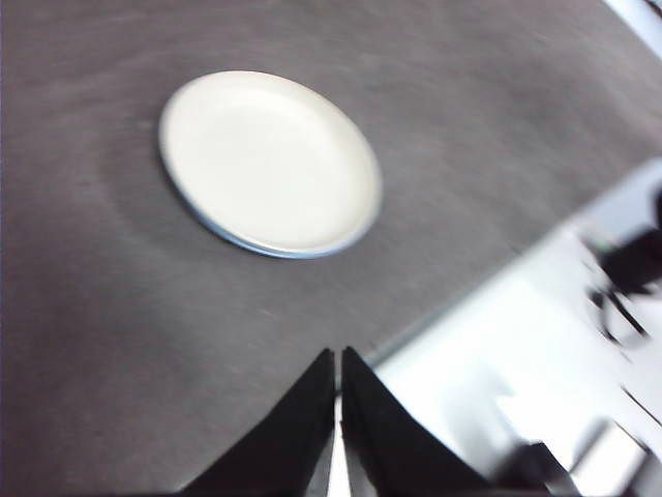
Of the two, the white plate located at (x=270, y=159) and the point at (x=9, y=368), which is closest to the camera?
the point at (x=9, y=368)
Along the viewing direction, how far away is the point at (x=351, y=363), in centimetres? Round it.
11 centimetres
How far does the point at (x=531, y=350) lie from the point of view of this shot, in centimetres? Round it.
47 centimetres
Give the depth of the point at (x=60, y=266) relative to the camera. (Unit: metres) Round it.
0.36 metres
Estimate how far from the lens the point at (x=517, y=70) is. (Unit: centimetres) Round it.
70 centimetres
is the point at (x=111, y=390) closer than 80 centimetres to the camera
yes
